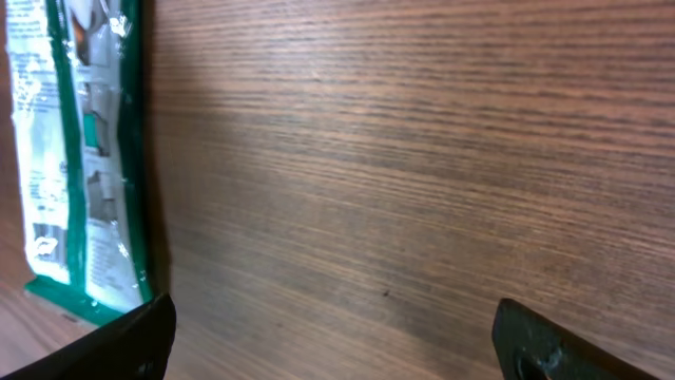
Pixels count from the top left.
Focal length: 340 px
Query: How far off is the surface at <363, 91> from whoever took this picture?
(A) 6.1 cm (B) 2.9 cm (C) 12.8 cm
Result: C
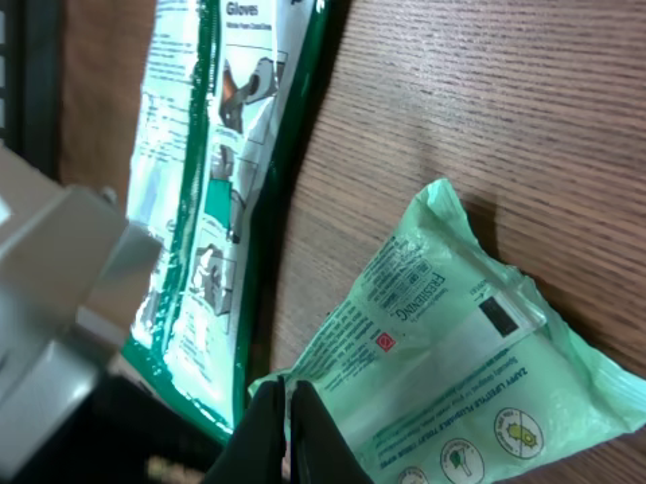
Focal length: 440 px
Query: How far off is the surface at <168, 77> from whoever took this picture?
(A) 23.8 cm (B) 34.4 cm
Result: A
